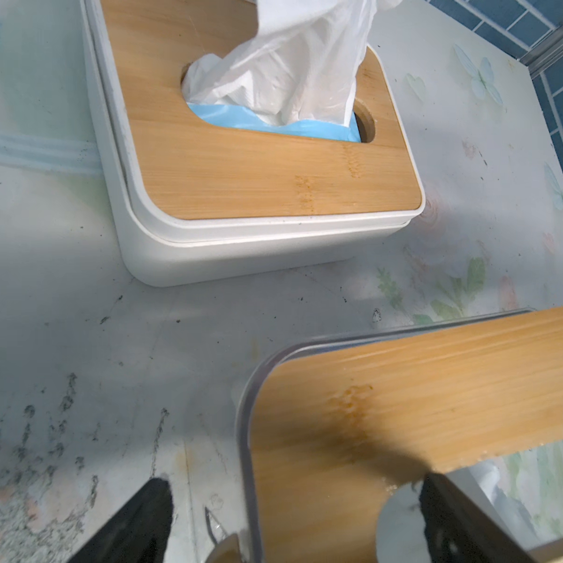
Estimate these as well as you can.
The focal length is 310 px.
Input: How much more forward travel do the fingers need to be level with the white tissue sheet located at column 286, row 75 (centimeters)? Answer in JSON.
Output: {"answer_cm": 9.4}
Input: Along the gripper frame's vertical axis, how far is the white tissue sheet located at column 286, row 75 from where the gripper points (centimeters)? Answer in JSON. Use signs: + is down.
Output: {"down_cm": -10.7}
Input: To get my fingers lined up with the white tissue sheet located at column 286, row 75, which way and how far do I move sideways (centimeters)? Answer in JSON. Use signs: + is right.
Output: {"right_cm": -0.4}
